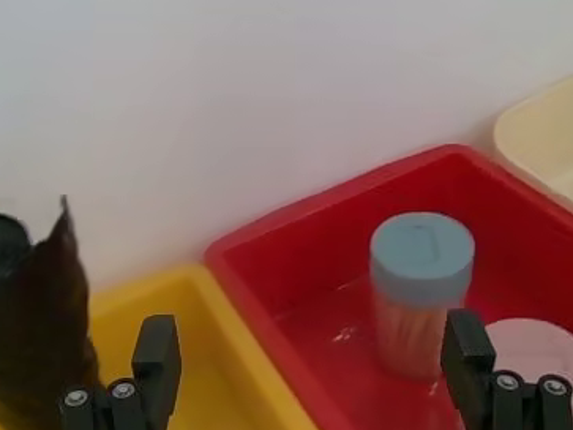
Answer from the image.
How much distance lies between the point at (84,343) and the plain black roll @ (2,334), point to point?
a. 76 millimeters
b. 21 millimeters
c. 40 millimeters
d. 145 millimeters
c
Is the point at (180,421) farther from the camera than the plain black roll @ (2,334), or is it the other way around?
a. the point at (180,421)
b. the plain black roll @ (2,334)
a
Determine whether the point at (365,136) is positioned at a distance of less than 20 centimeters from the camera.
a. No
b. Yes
a
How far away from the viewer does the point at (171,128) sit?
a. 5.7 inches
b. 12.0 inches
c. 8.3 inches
b
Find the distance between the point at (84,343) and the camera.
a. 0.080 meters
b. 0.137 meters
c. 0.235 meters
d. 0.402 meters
c
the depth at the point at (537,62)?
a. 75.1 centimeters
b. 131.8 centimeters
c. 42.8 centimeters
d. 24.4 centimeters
c
